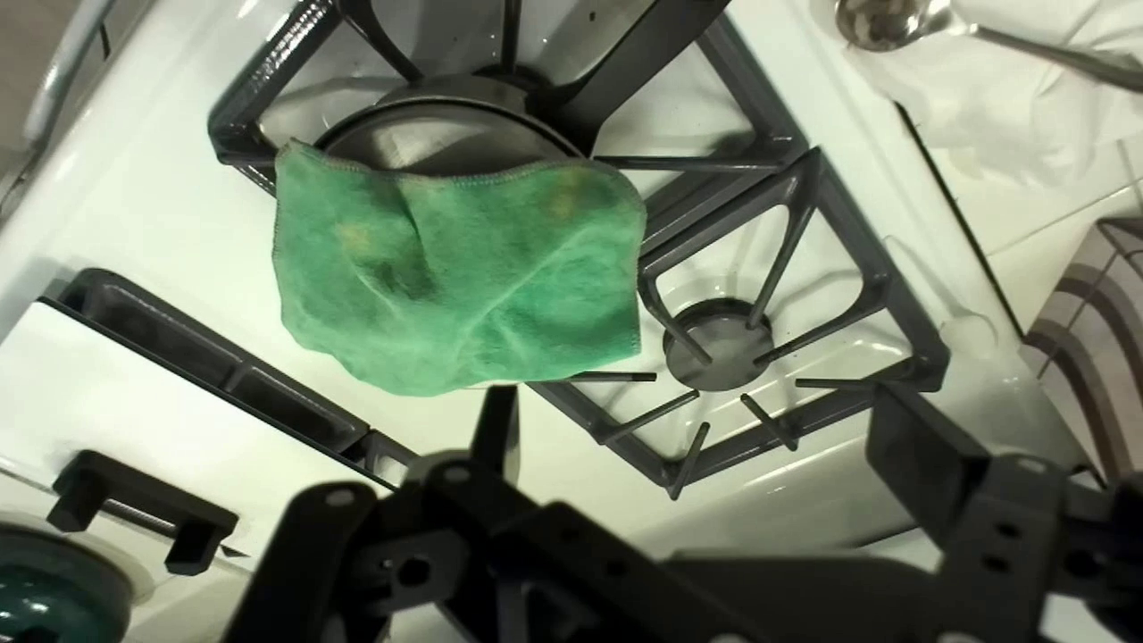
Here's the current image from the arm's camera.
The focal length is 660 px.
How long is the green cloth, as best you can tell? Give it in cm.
17cm
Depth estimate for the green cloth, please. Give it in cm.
28cm
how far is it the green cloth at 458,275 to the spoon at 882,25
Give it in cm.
23cm
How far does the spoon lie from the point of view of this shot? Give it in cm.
30cm
